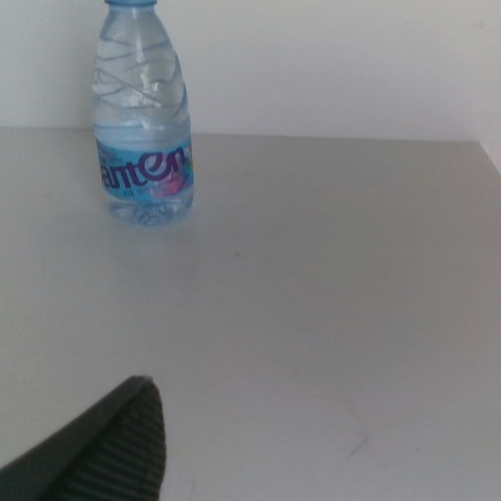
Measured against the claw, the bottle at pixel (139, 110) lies left.
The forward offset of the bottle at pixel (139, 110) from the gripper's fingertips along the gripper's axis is 0.337 m.
